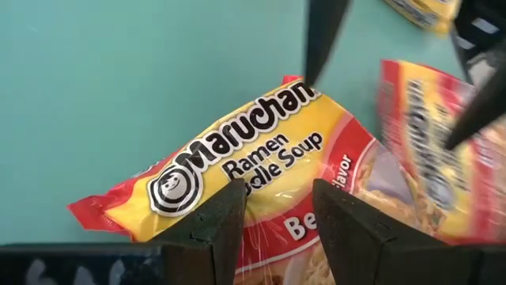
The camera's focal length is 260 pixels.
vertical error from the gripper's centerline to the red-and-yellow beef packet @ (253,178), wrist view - 5 mm up.
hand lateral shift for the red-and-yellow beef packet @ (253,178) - 11 mm to the left.
